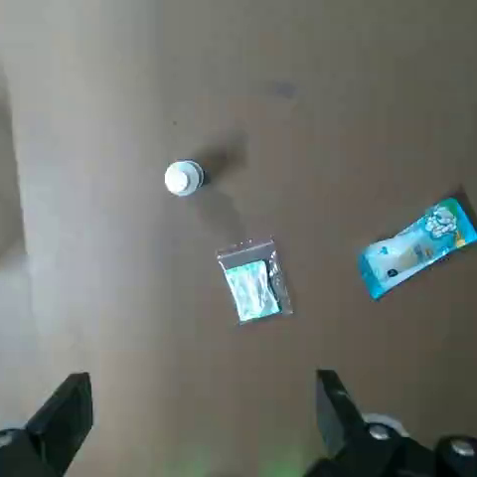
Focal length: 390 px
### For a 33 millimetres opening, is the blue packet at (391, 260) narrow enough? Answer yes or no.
no

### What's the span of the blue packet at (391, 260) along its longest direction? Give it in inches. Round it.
7 inches

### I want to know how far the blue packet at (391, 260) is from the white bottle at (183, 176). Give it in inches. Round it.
13 inches

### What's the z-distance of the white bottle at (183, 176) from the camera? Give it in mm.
481 millimetres

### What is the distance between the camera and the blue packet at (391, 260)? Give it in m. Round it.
0.57 metres

